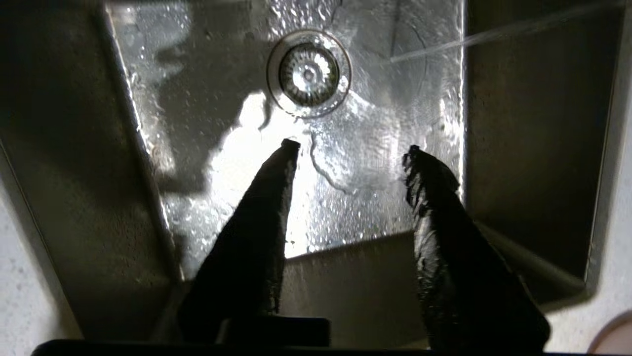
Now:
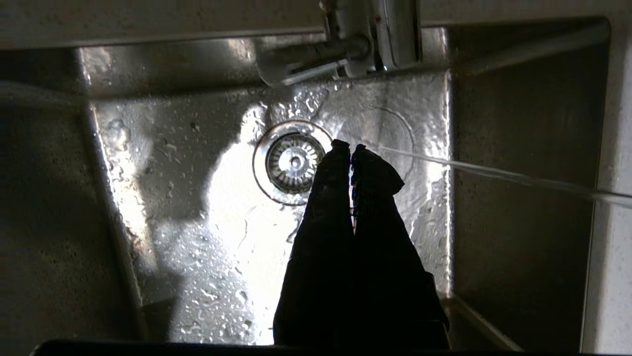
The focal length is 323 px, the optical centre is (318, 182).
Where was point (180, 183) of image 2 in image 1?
[196, 92]
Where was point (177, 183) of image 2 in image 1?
[193, 92]
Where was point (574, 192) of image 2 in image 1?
[592, 77]
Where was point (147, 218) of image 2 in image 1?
[166, 127]
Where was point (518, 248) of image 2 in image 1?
[530, 150]
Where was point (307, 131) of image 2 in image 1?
[319, 42]
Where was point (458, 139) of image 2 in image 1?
[473, 51]
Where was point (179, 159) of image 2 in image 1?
[194, 67]
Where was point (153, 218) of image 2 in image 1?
[171, 128]
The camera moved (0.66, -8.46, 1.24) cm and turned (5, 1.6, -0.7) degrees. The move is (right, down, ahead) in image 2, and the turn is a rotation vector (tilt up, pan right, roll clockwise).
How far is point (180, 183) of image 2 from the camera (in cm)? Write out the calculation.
Same point in image 1: (196, 92)
Lens distortion: small
With the camera's turn undone = (196, 92) rotated by (-5, -1.6, 0.7) degrees = (189, 119)
Parallax in y = 119 − 183 = -64 px
Pixels from centre = 119 − 182 = -63 px
Depth = (focal length × move down − pixels from centre × move ahead) ÷ parallax = (323 × (-8.46) − (-63) × 1.24) ÷ (-64) = (-2732.58 − (-78.12)) ÷ (-64) = -2654.46 ÷ (-64) = 41.5 cm
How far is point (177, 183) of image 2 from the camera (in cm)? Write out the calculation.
Same point in image 1: (193, 92)
Lens distortion: small
With the camera's turn undone = (193, 92) rotated by (-5, -1.6, 0.7) degrees = (186, 119)
Parallax in y = 119 − 183 = -64 px
Pixels from centre = 119 − 182 = -63 px
Depth = (focal length × move down − pixels from centre × move ahead) ÷ parallax = (323 × (-8.46) − (-63) × 1.24) ÷ (-64) = (-2732.58 − (-78.12)) ÷ (-64) = -2654.46 ÷ (-64) = 41.5 cm
